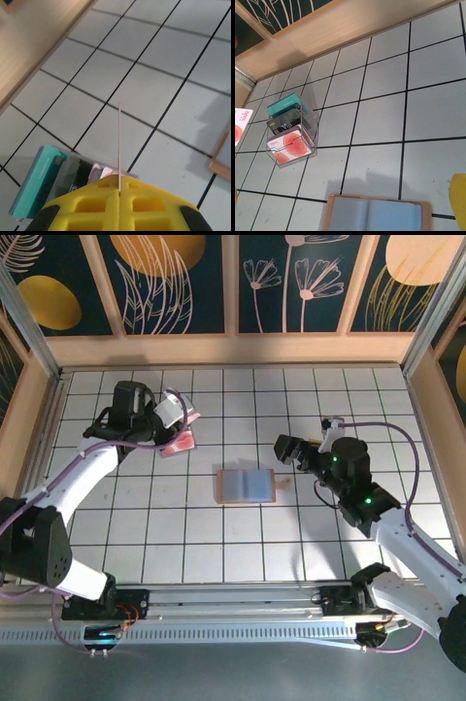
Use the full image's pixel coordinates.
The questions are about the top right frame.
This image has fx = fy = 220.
Q: sideways move needed to align with the dark card located at (282,123)?
A) 12 centimetres to the left B) 12 centimetres to the right
A: A
Q: How far do I shift left or right to line up with the red-and-white card located at (290,143)?
A) 10 centimetres to the right B) 10 centimetres to the left
A: B
Q: I need to line up with the teal card located at (284,105). How far sideways?
A) 12 centimetres to the right B) 12 centimetres to the left
A: B
